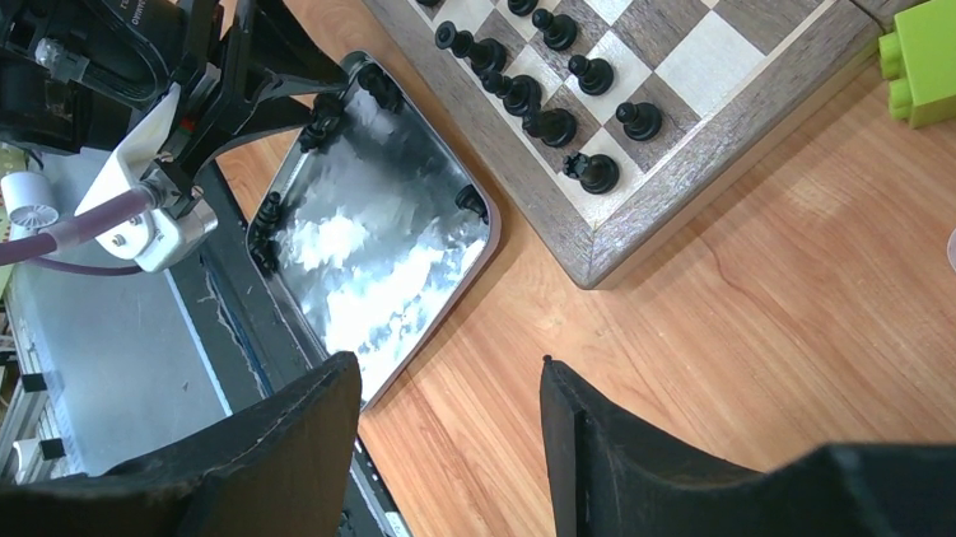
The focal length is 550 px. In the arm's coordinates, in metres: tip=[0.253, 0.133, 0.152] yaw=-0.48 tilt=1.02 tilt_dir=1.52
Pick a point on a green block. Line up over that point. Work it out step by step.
Green block: at (941, 51)
Where the gripper would land: (624, 341)
Offset right in the picture ≈ 0.115 m
Offset up in the picture ≈ 0.095 m
Picture right, in the arm's axes = (cos(yaw), sin(yaw)) = (cos(-0.48), sin(-0.48)) = (0.887, -0.462)
Picture up, in the arm's axes = (-sin(yaw), cos(yaw)) = (0.462, 0.887)
Move = offset right · picture right + offset up · picture up = 0.115 · (0.887, -0.462) + 0.095 · (0.462, 0.887) = (0.146, 0.031) m
Target = tip + move = (0.253, 0.133) + (0.146, 0.031) = (0.399, 0.164) m
Length of the move = √(0.146² + 0.031²) = 0.149 m
Lined up before moving (within 0.02 m)? 0.149 ≥ 0.02, so no
